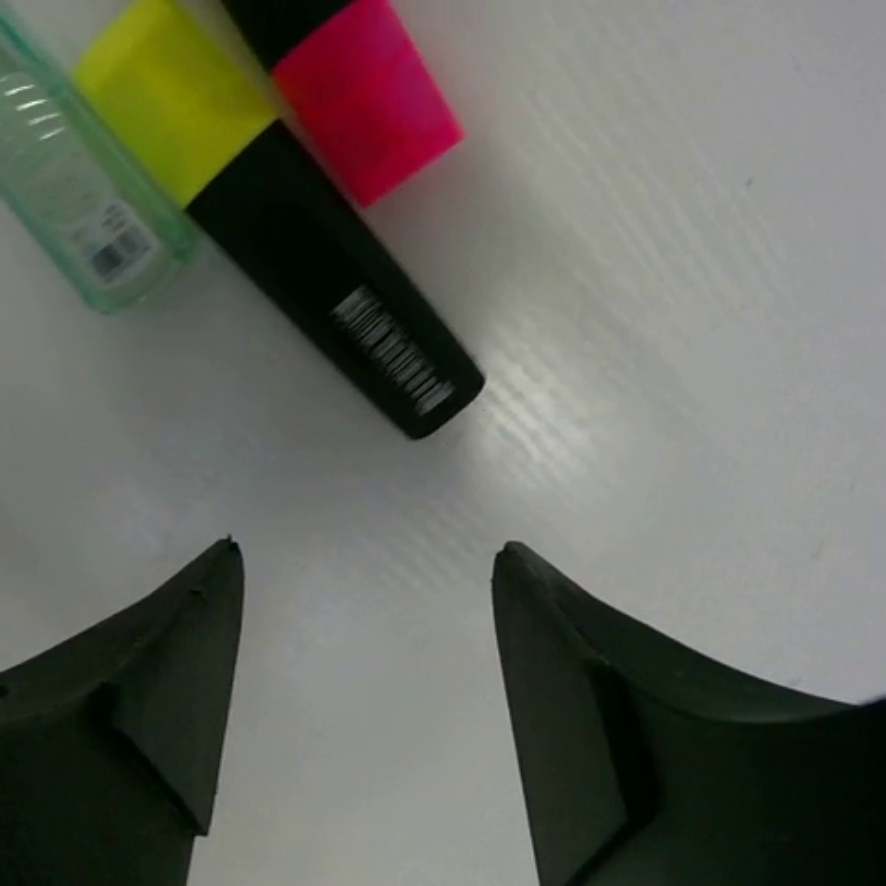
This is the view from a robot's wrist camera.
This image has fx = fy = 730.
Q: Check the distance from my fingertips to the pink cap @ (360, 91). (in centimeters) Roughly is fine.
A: 9 cm
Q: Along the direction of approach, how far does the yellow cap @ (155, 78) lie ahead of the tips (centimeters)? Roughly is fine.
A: 6 cm
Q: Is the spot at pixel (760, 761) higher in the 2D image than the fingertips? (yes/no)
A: No
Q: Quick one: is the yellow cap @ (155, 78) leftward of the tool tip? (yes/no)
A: Yes
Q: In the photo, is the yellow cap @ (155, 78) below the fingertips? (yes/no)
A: No
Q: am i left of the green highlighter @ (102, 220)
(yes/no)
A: No
